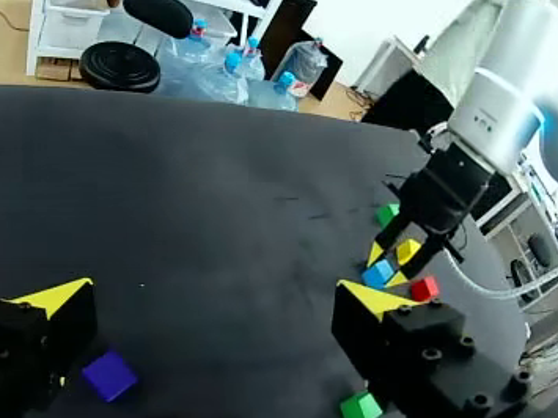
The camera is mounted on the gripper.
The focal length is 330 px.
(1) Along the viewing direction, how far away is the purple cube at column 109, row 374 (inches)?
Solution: 7.4
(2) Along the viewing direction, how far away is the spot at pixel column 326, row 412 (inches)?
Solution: 11.6
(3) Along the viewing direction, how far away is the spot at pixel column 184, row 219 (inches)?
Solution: 13.2
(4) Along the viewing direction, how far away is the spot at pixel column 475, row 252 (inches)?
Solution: 27.7
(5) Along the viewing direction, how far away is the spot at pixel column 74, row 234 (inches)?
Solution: 10.1
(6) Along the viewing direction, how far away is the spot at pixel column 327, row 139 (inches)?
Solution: 23.6
